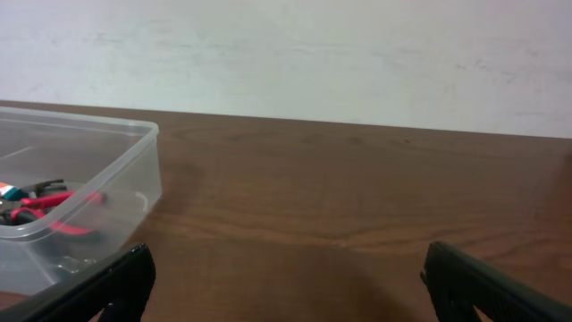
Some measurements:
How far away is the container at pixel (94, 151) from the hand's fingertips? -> 365 mm
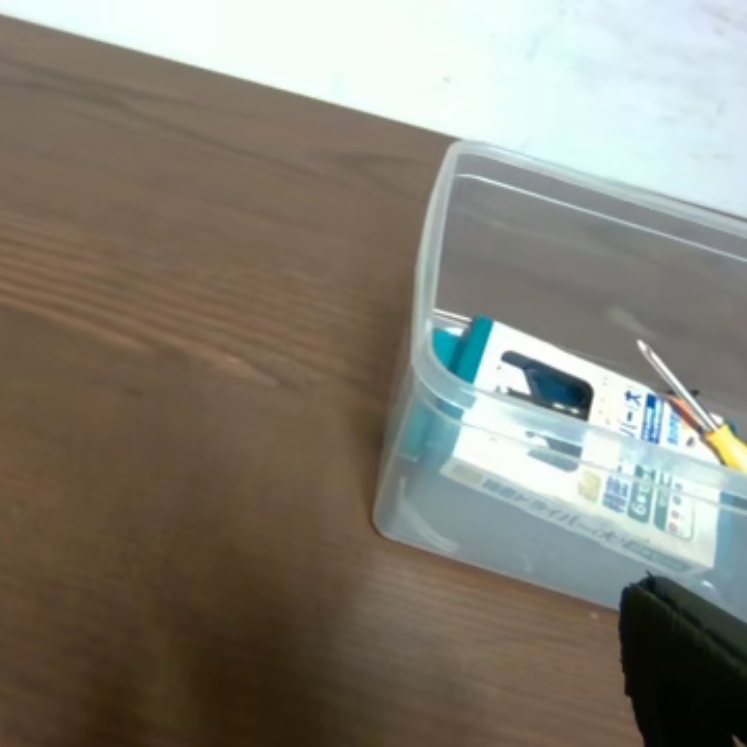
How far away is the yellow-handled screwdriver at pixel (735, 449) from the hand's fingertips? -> 274 mm
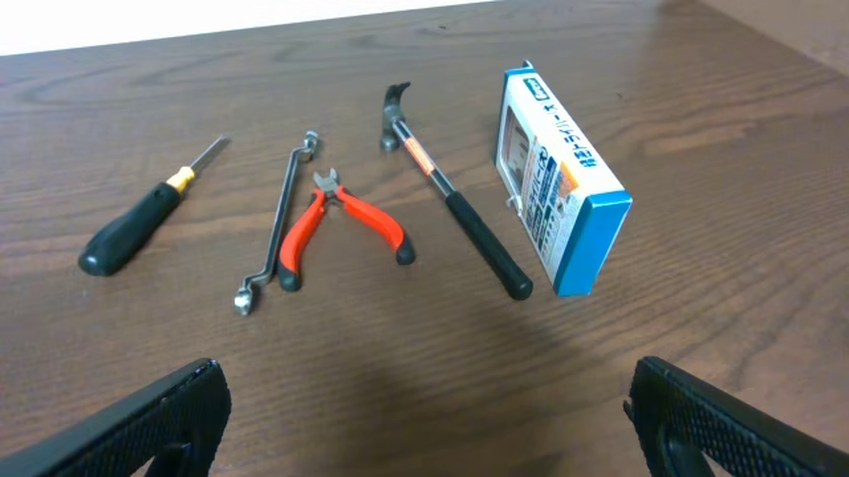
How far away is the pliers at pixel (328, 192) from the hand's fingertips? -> 227 mm
